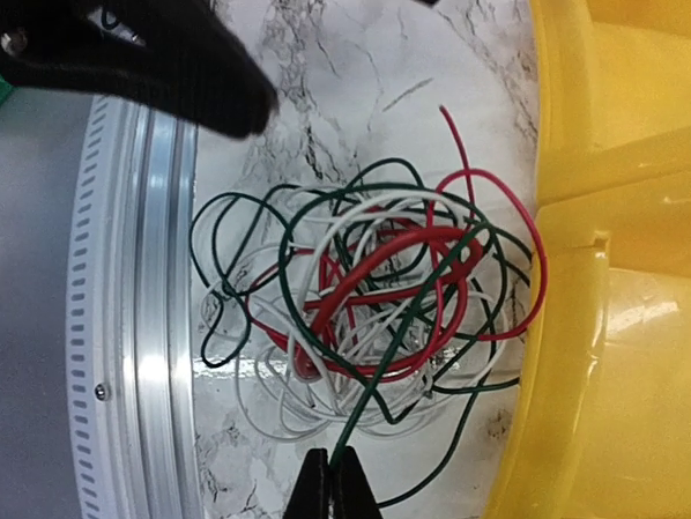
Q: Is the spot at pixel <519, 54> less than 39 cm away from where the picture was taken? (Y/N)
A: Y
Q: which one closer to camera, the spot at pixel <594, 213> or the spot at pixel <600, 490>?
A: The spot at pixel <594, 213>
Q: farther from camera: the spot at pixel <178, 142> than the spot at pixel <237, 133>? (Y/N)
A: Y
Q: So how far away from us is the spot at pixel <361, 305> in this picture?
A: ~14.5 cm
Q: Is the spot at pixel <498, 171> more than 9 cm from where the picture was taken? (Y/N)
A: Y
